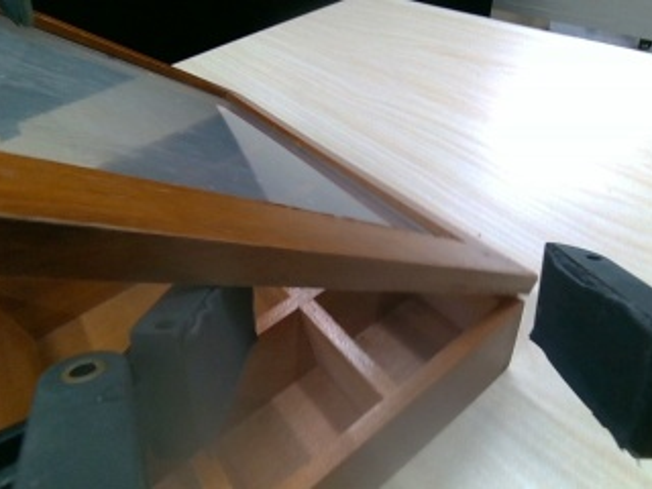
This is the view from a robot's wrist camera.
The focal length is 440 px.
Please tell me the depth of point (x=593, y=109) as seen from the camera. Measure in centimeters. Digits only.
35.9

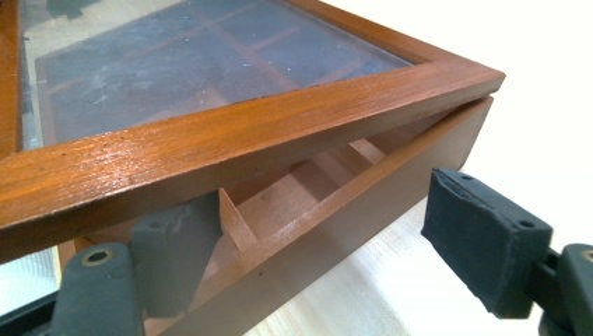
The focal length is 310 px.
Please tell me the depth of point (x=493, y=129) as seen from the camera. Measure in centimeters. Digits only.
20.0

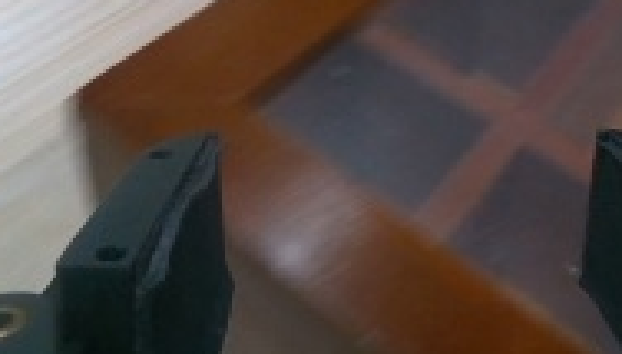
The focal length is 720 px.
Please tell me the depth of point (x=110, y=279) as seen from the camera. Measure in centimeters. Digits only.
6.9

